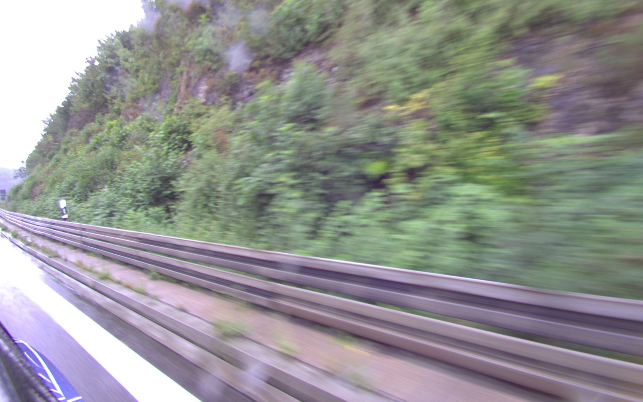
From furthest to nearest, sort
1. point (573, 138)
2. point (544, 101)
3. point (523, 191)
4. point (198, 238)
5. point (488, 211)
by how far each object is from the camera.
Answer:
point (198, 238), point (544, 101), point (523, 191), point (573, 138), point (488, 211)

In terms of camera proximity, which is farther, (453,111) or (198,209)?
(198,209)

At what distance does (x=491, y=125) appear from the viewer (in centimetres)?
584

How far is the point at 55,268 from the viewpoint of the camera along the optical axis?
7.86 meters

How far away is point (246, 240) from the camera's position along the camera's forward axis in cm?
699

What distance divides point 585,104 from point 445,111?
6.53 ft

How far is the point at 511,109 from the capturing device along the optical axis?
5.53m

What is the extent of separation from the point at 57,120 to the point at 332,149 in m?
62.1

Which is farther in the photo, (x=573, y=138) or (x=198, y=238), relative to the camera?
(x=198, y=238)

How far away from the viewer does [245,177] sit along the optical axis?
6748mm

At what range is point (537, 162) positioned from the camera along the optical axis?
4529 millimetres

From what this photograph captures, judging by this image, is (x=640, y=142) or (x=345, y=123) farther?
(x=345, y=123)

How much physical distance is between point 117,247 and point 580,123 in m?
8.79

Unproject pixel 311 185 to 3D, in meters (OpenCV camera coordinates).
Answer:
(-0.18, -0.26, 6.11)

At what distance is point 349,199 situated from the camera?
613cm

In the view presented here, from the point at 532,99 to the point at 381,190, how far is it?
323 cm

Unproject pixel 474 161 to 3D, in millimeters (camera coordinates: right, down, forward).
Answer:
(2496, -624, 5640)

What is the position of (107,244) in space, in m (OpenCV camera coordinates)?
(-4.81, 0.95, 7.75)

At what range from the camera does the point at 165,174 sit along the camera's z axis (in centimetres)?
1123

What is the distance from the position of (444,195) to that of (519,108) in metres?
1.92

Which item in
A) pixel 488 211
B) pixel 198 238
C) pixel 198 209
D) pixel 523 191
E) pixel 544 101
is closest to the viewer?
pixel 488 211

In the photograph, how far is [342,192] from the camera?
6076 millimetres

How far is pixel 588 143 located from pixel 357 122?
333cm
